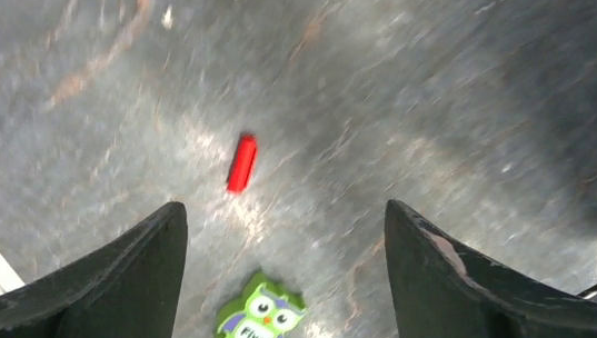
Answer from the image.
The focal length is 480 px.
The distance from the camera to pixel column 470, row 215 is 40.7cm.
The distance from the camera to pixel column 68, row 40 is 30.1cm.
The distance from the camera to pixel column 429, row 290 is 10.3cm.
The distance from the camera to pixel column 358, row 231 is 39.1cm.
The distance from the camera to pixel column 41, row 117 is 31.3cm.
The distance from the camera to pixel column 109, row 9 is 30.0cm.
